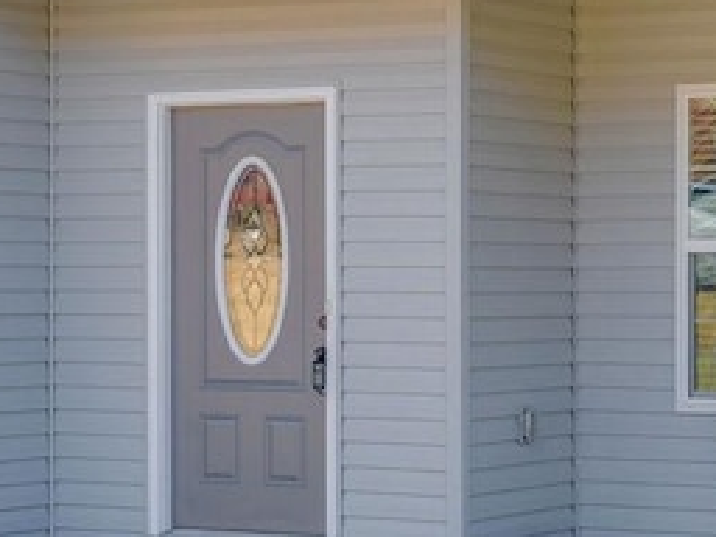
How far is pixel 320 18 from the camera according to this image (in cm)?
1184

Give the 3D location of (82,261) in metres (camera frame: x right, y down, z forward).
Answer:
(-1.25, -0.03, 12.45)

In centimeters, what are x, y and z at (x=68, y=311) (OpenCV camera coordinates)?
(-131, 20, 1248)

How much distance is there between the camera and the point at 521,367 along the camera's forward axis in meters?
11.8

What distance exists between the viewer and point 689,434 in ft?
39.6

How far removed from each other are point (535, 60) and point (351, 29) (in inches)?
33.1

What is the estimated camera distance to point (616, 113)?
40.1 ft

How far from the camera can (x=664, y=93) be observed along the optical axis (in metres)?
12.1

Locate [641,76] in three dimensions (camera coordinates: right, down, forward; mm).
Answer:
(1243, -840, 12163)

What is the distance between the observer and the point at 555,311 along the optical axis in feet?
39.7

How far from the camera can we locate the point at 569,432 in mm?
12224

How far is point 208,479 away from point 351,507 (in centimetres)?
82

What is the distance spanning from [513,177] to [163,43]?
1.71 meters

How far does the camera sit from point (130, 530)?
12.3 m

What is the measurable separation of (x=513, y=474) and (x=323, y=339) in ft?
3.26

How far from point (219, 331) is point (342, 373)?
750 millimetres

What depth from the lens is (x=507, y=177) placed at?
1177 centimetres
